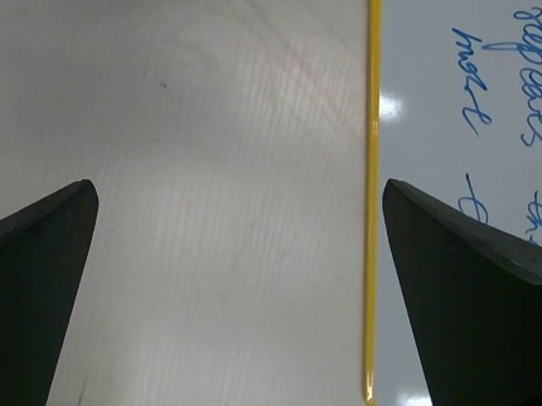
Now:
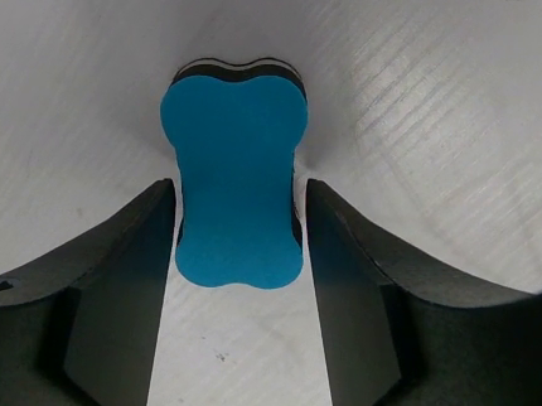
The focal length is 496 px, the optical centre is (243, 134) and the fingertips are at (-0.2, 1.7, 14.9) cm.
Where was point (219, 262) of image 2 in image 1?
out of view
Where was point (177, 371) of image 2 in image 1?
[142, 112]
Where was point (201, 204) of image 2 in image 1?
out of view
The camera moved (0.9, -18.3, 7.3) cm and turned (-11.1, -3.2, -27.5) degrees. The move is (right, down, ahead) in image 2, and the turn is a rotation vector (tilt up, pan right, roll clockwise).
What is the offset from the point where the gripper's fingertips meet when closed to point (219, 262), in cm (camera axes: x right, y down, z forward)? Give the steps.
Match in image 1: out of view, so can't triangulate
Depth ≈ 15.0 cm
Right of the camera = (x - centre x) · depth / focal length = (219 - 243) · 15.0 / 496 = -0.7 cm
Down from the camera = (y - centre y) · depth / focal length = (262 - 134) · 15.0 / 496 = 3.9 cm
Offset = (right, down, depth) - fingertips = (-0.7, 3.9, 15.0) - (-0.2, 1.7, 14.9) = (-0.5, 2.2, 0.1) cm
Between the fingers? maybe
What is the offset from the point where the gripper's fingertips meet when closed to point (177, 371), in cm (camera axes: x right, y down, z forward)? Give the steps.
Match in image 1: (142, 112)
Lens distortion: small
Corrected for the turn = (142, 112) rotated by (11.1, 3.2, 27.5) degrees = (212, -21)
Disparity in y = -21 - 371 = -392 px
Pixels from centre = -21 - 134 = -155 px
Depth = (focal length · move down - pixels from centre · move ahead) / disparity = (496 · (-18.3) - (-155) · 7.3) / (-392) = (-9076.8 - (-1131.5)) / (-392) = -7945.3 / (-392) = 20.3 cm
Right of the camera = (x - centre x) · depth / focal length = (177 - 243) · 20.3 / 496 = -2.7 cm
Down from the camera = (y - centre y) · depth / focal length = (371 - 134) · 20.3 / 496 = 9.7 cm
Offset = (right, down, depth) - fingertips = (-2.7, 9.7, 20.3) - (-0.2, 1.7, 14.9) = (-2.5, 8.0, 5.4) cm
Between the fingers? no
